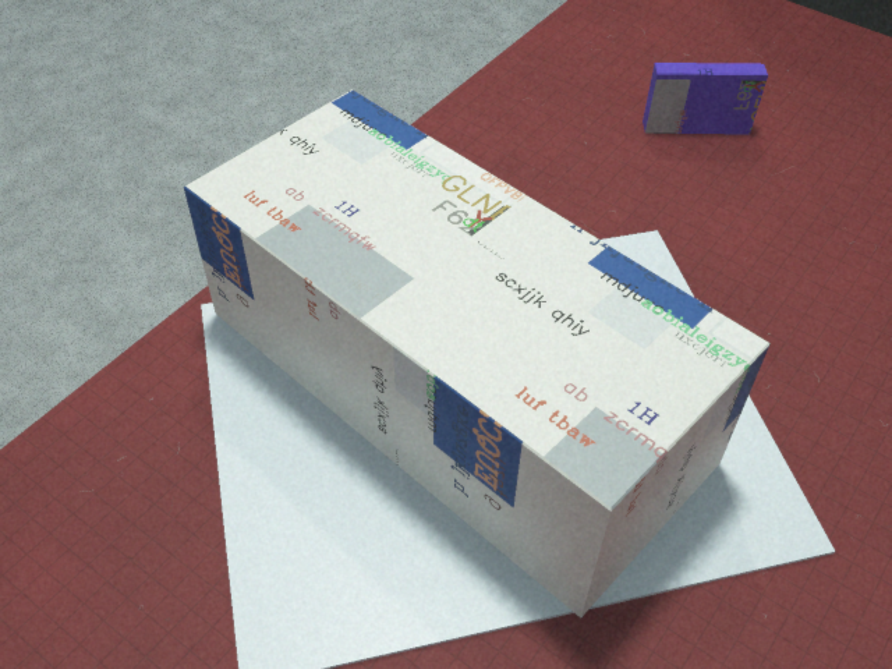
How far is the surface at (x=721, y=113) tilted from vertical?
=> 0 degrees
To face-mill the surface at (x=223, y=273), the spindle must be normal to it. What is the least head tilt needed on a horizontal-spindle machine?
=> 0 degrees
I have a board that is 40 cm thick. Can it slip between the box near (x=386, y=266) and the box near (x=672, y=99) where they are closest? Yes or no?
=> no
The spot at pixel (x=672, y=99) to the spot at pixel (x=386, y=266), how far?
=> 28 cm
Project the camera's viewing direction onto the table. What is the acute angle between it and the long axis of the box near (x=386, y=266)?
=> 48 degrees
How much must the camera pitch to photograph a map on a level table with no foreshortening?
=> 41 degrees
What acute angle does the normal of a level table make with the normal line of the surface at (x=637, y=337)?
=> 0 degrees
